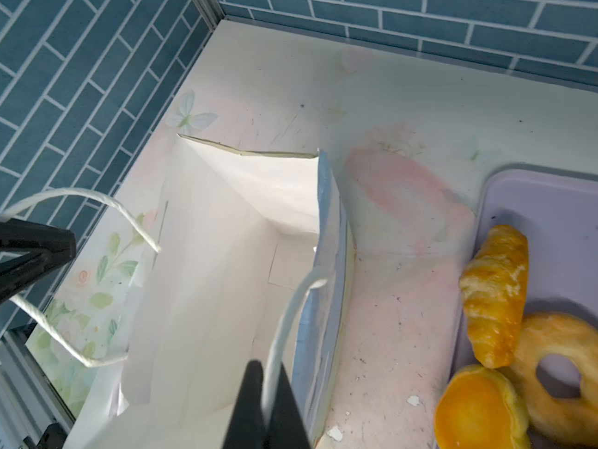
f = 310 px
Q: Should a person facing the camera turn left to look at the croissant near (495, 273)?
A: yes
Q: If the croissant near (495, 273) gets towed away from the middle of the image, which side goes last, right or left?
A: left
